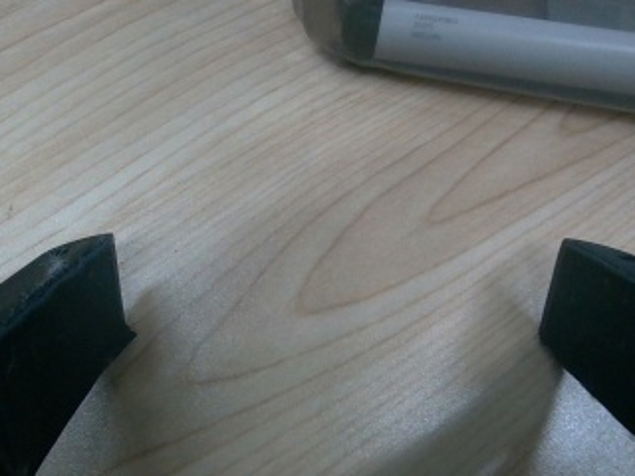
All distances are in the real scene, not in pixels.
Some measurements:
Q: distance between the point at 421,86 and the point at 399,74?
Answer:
0.8 centimeters
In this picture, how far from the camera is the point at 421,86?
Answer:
13.0 centimeters
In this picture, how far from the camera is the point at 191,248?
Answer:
10.5 centimeters
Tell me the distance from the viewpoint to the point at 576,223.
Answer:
11.4 centimeters
